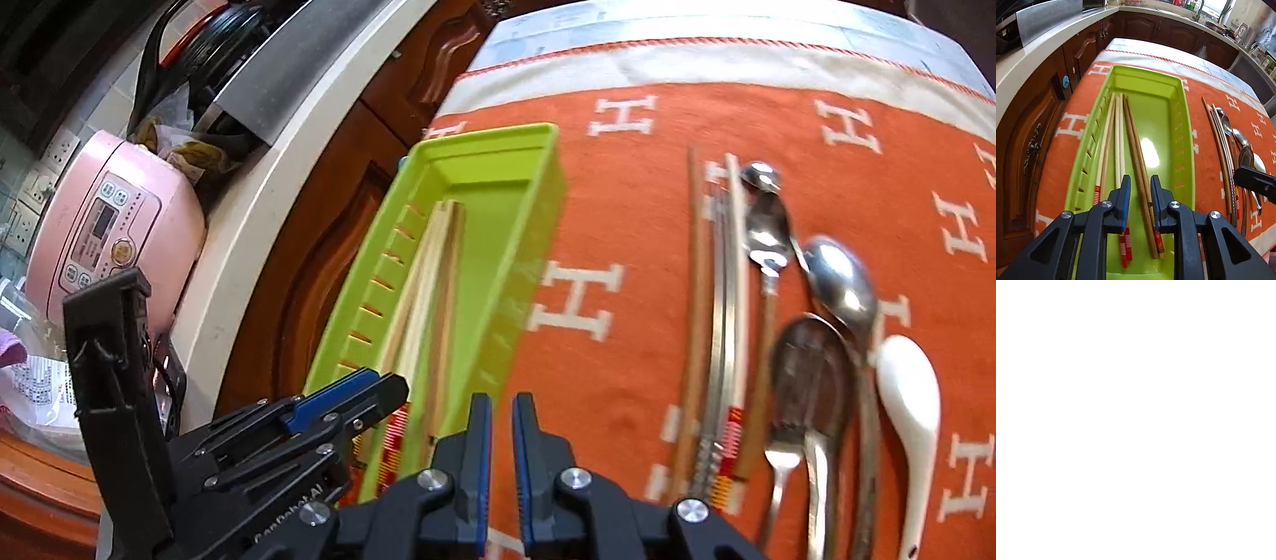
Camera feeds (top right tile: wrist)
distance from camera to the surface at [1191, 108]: 0.236 m
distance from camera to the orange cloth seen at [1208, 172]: 0.177 m
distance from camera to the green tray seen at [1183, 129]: 0.162 m
